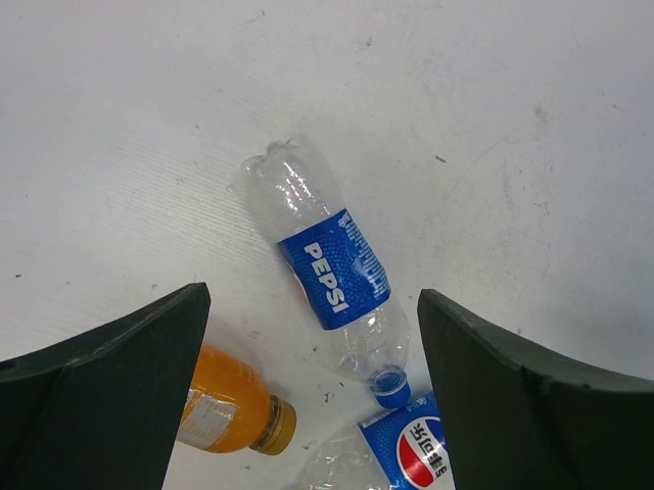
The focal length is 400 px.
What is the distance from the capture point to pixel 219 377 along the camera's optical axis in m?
0.261

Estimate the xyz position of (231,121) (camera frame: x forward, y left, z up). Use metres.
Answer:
(0.327, 0.076, 0.104)

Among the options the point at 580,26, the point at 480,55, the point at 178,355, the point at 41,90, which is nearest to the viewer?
the point at 178,355

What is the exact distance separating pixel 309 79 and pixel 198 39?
0.094 metres

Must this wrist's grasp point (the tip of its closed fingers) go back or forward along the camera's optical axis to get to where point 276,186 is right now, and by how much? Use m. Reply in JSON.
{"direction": "forward", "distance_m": 0.141}

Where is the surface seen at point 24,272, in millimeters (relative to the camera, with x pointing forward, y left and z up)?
(284, 216, -16)

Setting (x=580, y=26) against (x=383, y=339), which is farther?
(x=580, y=26)

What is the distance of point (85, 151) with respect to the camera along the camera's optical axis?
0.977ft

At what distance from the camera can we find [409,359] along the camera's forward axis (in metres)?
0.360

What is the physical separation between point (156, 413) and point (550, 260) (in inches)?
15.99

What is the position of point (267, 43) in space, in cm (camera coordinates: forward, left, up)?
(33.7, 4.9, 17.4)

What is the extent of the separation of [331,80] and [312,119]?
41mm

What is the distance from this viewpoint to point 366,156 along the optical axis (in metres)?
0.357

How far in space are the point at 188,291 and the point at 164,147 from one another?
218mm

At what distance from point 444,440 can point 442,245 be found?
166 mm

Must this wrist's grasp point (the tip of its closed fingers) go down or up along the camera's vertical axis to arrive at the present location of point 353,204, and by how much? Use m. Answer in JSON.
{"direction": "up", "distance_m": 0.056}

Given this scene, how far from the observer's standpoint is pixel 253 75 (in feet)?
1.093

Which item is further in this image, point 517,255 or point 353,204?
point 517,255

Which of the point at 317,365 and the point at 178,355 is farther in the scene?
the point at 317,365

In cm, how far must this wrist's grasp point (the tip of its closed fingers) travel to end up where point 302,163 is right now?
16.0

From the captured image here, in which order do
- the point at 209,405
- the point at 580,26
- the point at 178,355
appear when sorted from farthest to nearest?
the point at 580,26 > the point at 209,405 > the point at 178,355

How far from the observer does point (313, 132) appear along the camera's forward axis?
0.345 m

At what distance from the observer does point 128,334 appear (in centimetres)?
9.3

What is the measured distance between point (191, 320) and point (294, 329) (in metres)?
0.208

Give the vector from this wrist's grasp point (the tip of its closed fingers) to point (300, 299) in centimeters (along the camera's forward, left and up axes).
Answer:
(18.7, 1.5, -2.5)

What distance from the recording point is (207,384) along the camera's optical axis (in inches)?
10.00

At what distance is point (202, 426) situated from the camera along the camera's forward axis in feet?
0.823
